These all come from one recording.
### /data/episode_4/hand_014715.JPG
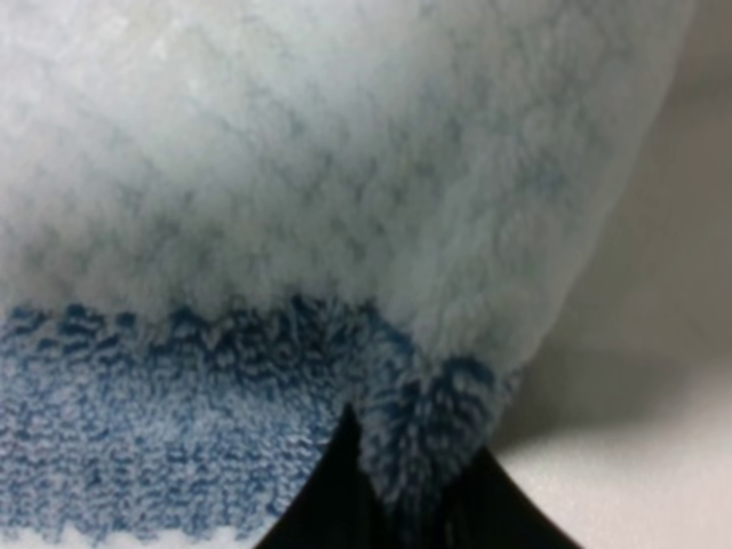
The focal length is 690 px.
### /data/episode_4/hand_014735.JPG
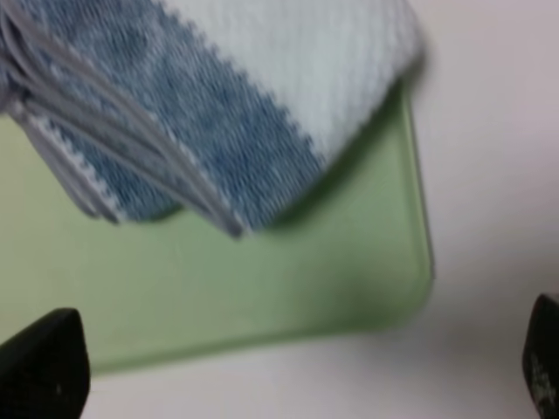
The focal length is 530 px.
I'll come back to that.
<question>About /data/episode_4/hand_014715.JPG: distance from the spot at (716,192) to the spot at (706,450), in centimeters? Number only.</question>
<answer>4</answer>
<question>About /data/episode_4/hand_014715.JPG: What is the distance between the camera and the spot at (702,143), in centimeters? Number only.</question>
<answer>9</answer>
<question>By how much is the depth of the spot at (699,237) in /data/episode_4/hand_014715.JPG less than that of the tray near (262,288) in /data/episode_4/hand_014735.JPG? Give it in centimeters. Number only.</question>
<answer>19</answer>
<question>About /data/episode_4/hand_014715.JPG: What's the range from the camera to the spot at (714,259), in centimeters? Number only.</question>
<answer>9</answer>
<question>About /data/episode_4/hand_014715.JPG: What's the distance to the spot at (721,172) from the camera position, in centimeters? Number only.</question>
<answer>9</answer>
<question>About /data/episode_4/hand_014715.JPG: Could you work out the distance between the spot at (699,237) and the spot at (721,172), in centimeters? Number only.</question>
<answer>1</answer>
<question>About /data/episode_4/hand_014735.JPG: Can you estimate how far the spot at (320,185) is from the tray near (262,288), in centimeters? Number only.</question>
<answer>6</answer>
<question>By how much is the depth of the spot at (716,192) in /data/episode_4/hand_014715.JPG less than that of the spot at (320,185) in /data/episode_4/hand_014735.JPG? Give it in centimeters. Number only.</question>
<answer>19</answer>
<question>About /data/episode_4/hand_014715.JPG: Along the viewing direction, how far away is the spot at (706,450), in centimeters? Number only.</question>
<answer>11</answer>
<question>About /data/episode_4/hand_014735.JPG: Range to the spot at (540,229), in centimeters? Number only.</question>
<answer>29</answer>
